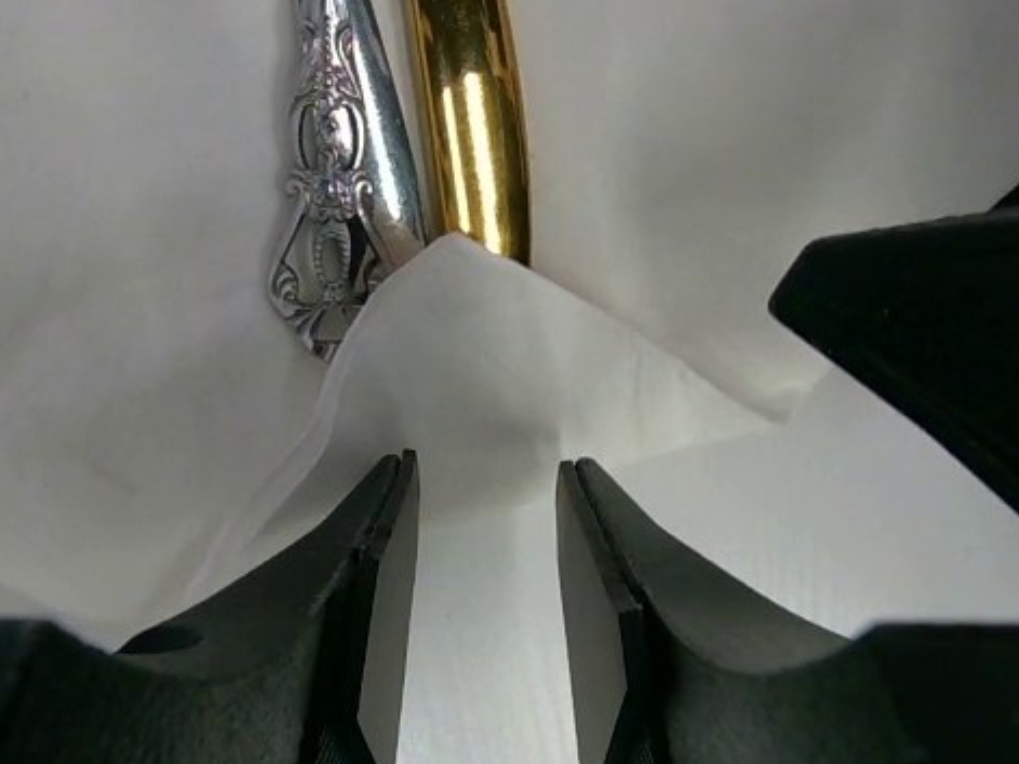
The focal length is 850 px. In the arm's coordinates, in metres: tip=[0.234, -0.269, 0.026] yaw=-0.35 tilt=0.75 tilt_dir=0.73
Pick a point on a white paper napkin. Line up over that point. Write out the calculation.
White paper napkin: pixel (524, 369)
Going straight down, the gripper lands at: (459, 467)
Gap right in the image ≈ 0.012 m
Gap up in the image ≈ 0.018 m
Image right, in the arm's axes = (cos(yaw), sin(yaw)) = (cos(-0.35), sin(-0.35)) = (0.939, -0.343)
Image up, in the arm's axes = (-sin(yaw), cos(yaw)) = (0.343, 0.939)
Move = gap right × image right + gap up × image up = 0.012 × (0.939, -0.343) + 0.018 × (0.343, 0.939) = (0.017, 0.013) m
Target = tip + move = (0.234, -0.269) + (0.017, 0.013) = (0.251, -0.256) m
Distance to move = √(0.017² + 0.013²) = 0.021 m
Already lined up (within 0.02 m)? 0.021 ≥ 0.02, so no
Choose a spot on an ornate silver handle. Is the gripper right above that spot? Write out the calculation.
Ornate silver handle: pixel (323, 185)
Going straight down, the gripper lands at: (459, 467)
Gap right in the image ≈ -0.024 m
Gap up in the image ≈ 0.051 m
Image right, in the arm's axes = (cos(yaw), sin(yaw)) = (cos(-0.35), sin(-0.35)) = (0.939, -0.343)
Image up, in the arm's axes = (-sin(yaw), cos(yaw)) = (0.343, 0.939)
Move = gap right × image right + gap up × image up = -0.024 × (0.939, -0.343) + 0.051 × (0.343, 0.939) = (-0.005, 0.056) m
Target = tip + move = (0.234, -0.269) + (-0.005, 0.056) = (0.229, -0.213) m
Distance to move = √((-0.005)² + 0.056²) = 0.056 m
Lined up (within 0.02 m)? 0.056 ≥ 0.02, so no
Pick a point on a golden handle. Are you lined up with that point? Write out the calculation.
Golden handle: pixel (459, 78)
Going straight down, the gripper lands at: (459, 467)
Gap right in the image ≈ -0.002 m
Gap up in the image ≈ 0.069 m
Image right, in the arm's axes = (cos(yaw), sin(yaw)) = (cos(-0.35), sin(-0.35)) = (0.939, -0.343)
Image up, in the arm's axes = (-sin(yaw), cos(yaw)) = (0.343, 0.939)
Move = gap right × image right + gap up × image up = -0.002 × (0.939, -0.343) + 0.069 × (0.343, 0.939) = (0.022, 0.065) m
Target = tip + move = (0.234, -0.269) + (0.022, 0.065) = (0.256, -0.204) m
Distance to move = √(0.022² + 0.065²) = 0.069 m
Lined up (within 0.02 m)? 0.069 ≥ 0.02, so no
